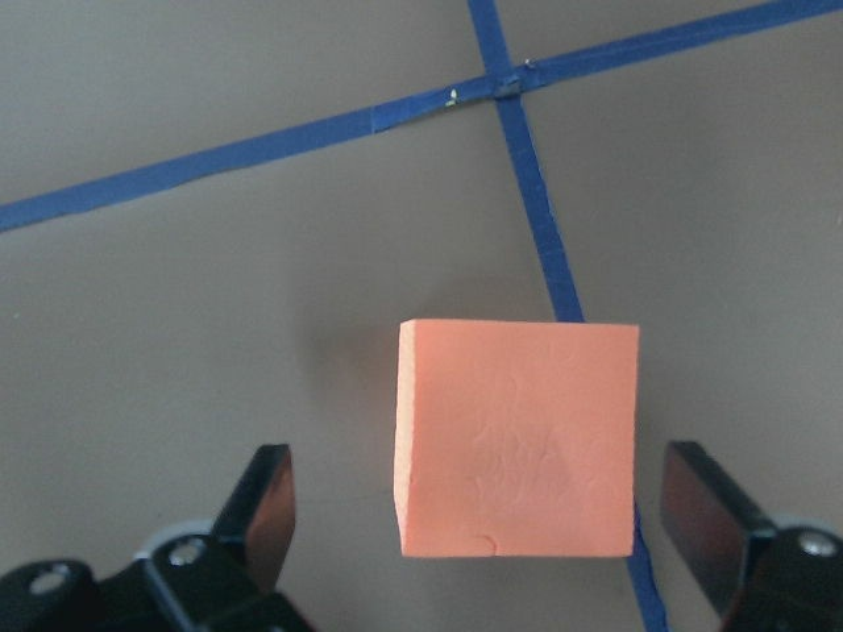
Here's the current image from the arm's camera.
To bring the tool in line with the orange block at x=516, y=443, nudge it right.
The orange block at x=516, y=443 sits 6 inches from the camera.
